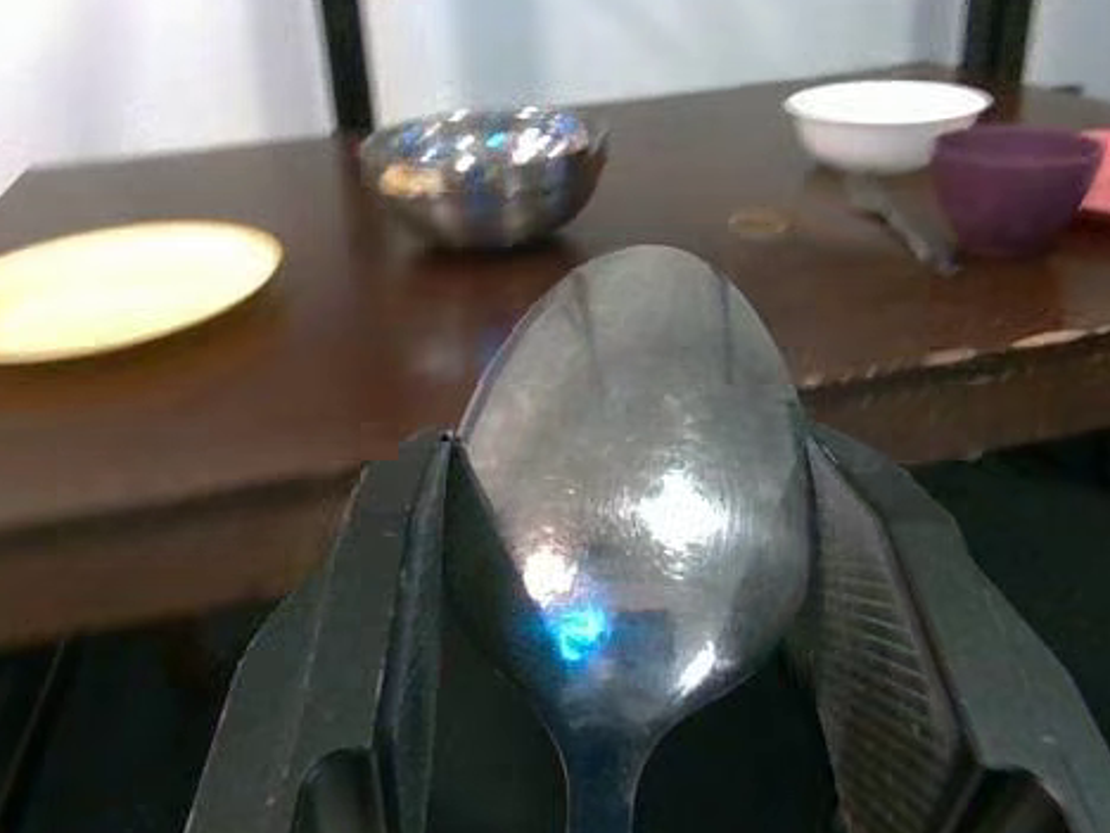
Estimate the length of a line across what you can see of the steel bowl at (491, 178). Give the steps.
Real size ≈ 14.7 cm
Edges: (369, 183), (599, 174)
Apparent size = sqrt((599 - 369)^2 + (183 - 174)^2) = 230 px
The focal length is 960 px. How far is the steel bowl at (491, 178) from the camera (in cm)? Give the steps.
Depth = focal length * real size / apparent size = 960 * 14.7 / 230 = 61.4 cm
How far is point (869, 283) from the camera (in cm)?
52.6
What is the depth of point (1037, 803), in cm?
6.3
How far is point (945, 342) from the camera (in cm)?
45.5
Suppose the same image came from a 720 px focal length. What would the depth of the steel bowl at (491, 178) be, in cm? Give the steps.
Depth = focal length * real size / apparent size = 720 * 14.7 / 230 = 46.0 cm
